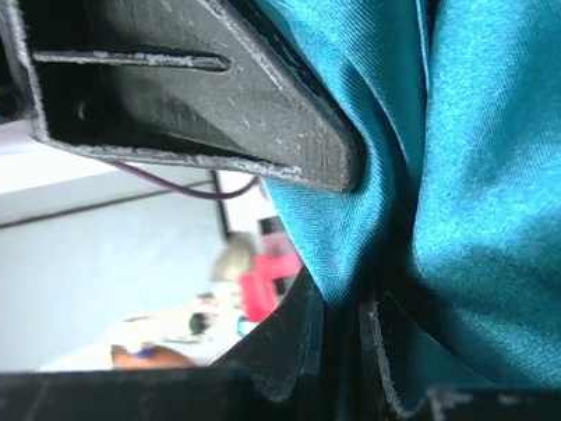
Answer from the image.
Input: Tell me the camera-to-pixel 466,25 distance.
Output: approx. 83mm
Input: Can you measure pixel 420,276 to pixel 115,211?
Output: approx. 2819mm
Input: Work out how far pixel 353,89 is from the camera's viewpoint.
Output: approx. 98mm
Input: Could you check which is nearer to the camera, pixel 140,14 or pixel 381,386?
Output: pixel 381,386
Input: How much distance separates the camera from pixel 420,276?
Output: approx. 109mm
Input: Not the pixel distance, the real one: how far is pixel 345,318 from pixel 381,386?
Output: approx. 38mm
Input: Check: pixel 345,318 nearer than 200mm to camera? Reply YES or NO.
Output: YES
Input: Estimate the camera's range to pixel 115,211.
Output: approx. 2805mm
